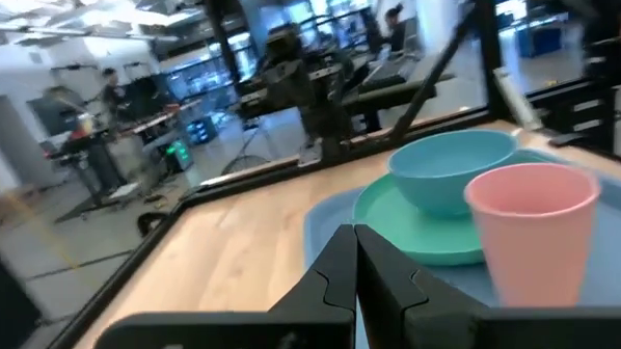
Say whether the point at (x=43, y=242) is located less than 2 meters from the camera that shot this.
No.

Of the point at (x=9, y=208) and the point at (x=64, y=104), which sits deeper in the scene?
point at (x=9, y=208)

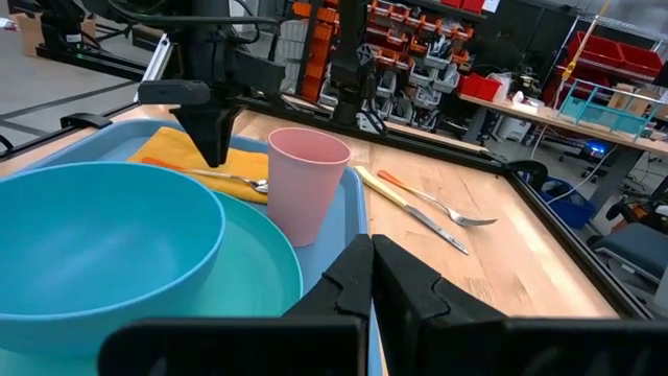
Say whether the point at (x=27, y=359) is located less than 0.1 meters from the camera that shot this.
No.

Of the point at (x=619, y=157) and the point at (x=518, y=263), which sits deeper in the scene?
point at (x=619, y=157)

